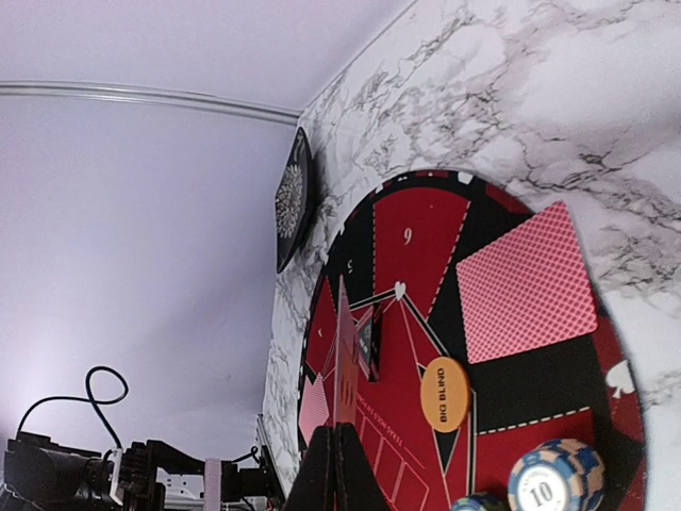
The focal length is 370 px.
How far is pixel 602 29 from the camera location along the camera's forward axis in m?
0.121

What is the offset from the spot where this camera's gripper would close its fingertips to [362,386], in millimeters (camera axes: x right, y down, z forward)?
(27, 74, 234)

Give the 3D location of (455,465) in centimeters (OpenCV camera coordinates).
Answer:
(7.6, 13.1, 19.1)

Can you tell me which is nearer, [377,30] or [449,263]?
[449,263]

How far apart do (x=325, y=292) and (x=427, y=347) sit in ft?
0.759

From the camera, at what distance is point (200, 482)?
1.827 ft

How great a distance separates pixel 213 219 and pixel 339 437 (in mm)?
748

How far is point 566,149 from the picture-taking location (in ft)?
0.491

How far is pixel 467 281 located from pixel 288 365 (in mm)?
460

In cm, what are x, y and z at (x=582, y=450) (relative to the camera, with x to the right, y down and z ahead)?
(10.1, 8.0, 10.9)

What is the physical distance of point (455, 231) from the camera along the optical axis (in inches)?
8.98

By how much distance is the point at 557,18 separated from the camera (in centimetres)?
14.8

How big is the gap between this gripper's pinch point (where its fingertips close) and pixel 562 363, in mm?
112

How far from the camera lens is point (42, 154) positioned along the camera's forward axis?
2.095ft

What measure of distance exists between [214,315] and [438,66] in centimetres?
70.5

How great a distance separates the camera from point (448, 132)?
0.813 ft

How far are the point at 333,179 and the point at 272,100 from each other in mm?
373

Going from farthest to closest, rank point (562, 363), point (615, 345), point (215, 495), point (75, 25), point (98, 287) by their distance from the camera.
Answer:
point (98, 287), point (75, 25), point (215, 495), point (562, 363), point (615, 345)

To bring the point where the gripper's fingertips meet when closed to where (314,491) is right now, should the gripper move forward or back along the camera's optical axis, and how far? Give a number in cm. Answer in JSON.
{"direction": "back", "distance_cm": 3.1}

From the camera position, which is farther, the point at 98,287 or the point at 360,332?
the point at 98,287

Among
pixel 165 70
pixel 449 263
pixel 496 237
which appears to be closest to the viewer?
pixel 496 237

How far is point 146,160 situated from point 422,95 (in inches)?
25.82

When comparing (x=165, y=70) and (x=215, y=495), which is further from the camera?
(x=165, y=70)

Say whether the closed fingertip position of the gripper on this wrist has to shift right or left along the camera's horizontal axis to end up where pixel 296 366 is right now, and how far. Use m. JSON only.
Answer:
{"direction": "left", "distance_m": 0.057}

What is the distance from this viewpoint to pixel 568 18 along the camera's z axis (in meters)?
0.140

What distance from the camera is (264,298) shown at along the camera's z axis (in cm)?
82.5

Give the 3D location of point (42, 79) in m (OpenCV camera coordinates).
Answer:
(-0.649, -0.388, 0.580)
